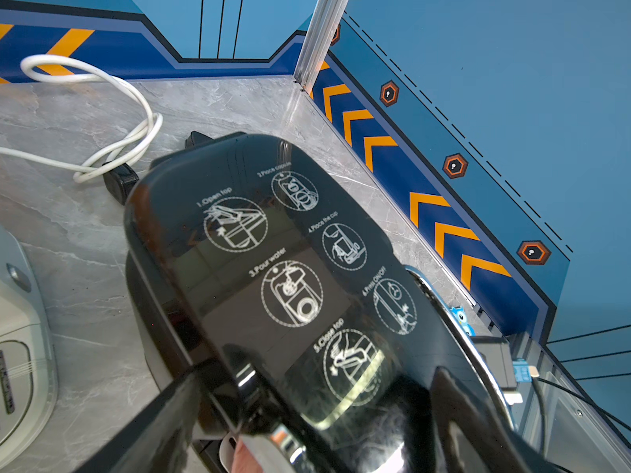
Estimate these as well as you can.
distance from the spot at (49, 281) to the spot at (567, 171) (centimetres): 67.7
distance from the spot at (58, 418) to the spot at (94, 371) (centimetres): 3.6
distance from the spot at (628, 433) to the spot at (283, 101) (centimetres): 87.4
camera range to the spot at (461, 261) (centimetres): 57.4
the spot at (567, 171) distance to camera (centimetres): 40.3
the spot at (628, 433) camera range (centimetres): 47.1
